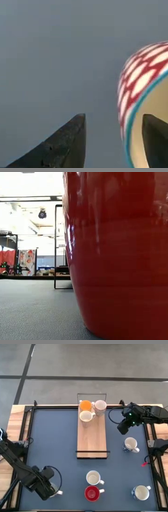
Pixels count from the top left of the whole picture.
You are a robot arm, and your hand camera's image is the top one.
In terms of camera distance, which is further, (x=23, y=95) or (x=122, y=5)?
(x=23, y=95)

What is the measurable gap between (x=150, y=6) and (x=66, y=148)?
15.6cm

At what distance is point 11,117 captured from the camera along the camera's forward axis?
0.220 m

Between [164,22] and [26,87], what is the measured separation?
13.8 centimetres

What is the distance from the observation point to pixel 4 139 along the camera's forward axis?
0.751ft

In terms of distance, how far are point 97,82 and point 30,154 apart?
14.5 centimetres

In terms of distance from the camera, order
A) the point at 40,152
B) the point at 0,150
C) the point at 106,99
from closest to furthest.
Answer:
the point at 40,152
the point at 106,99
the point at 0,150

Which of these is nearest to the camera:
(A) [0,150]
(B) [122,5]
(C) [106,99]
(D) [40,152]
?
(D) [40,152]

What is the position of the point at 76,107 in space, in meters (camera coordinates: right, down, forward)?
(-0.007, 0.023, 0.214)

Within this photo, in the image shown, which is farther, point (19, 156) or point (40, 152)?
point (19, 156)

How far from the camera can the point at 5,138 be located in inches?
9.00

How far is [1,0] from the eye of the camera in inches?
7.33

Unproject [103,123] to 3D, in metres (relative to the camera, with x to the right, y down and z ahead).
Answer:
(0.020, 0.040, 0.220)

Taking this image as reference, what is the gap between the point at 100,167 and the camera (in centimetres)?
23.7

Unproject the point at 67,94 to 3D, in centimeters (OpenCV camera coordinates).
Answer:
(-1.5, 1.0, 21.1)

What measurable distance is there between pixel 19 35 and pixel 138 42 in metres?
0.105

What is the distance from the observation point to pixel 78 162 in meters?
0.082

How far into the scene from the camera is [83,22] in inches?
7.46

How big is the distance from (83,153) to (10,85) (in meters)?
0.138

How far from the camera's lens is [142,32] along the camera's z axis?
0.190m

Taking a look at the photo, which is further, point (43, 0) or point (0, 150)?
point (0, 150)

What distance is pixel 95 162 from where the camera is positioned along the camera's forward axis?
9.23 inches

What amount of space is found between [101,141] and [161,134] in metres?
0.152
